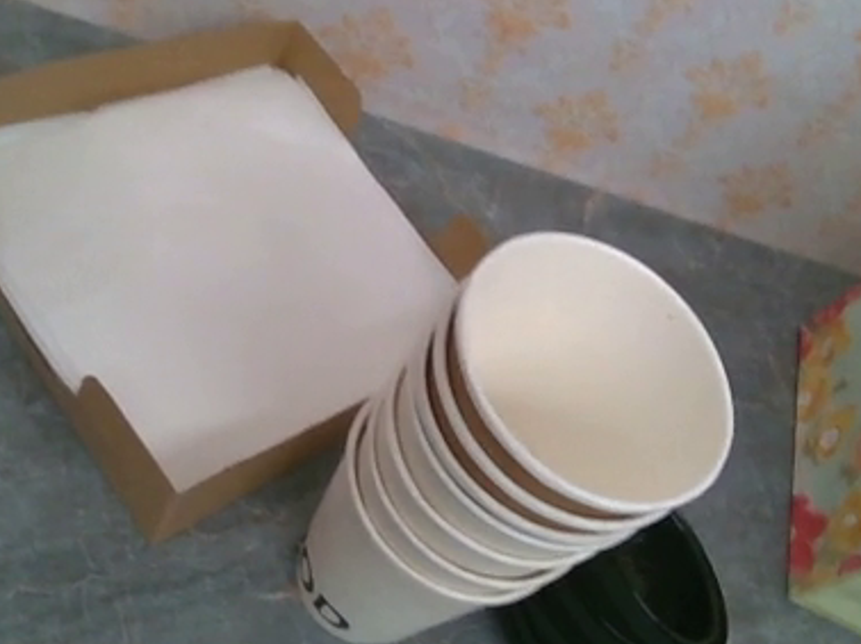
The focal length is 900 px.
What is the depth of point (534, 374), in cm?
27.9
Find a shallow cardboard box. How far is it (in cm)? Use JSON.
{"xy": [60, 87], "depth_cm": 42.1}
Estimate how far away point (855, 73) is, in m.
0.537
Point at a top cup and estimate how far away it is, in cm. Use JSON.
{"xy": [591, 372], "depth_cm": 28.1}
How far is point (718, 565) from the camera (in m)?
0.482
